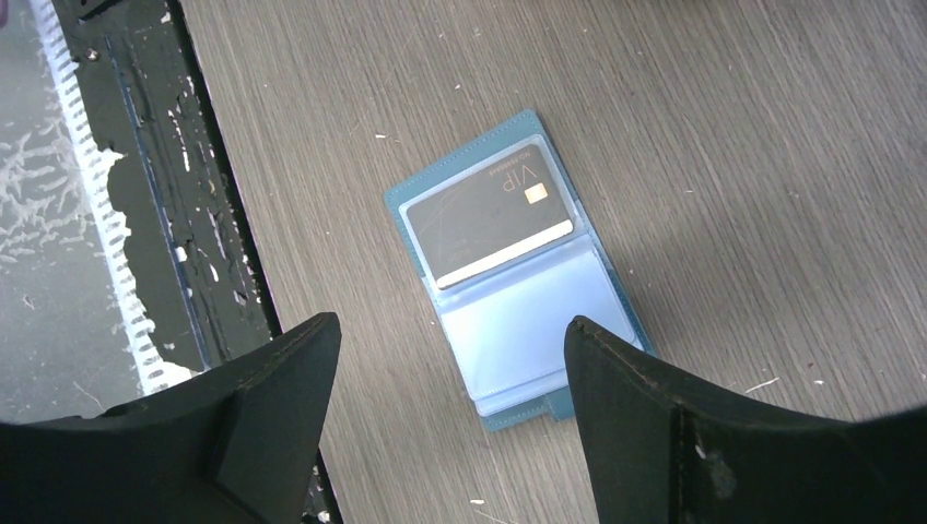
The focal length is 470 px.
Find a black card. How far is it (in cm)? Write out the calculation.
Pixel: (493, 215)
Endpoints: (421, 249), (555, 185)
Size in pixels = √((555 − 421)² + (249 − 185)²) = 148 px
Actual size ≈ 8.5 cm
Depth = focal length × actual size ÷ size in pixels = 470 × 8.5 ÷ 148 = 27.0 cm
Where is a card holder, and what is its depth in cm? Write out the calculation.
Pixel: (513, 266)
Endpoints: (439, 316), (598, 238)
Size in pixels = √((598 − 439)² + (316 − 238)²) = 177 px
Actual size ≈ 10.0 cm
Depth = focal length × actual size ÷ size in pixels = 470 × 10.0 ÷ 177 = 26.6 cm
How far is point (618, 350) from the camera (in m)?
0.108
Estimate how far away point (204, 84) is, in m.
0.343
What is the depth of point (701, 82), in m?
0.245
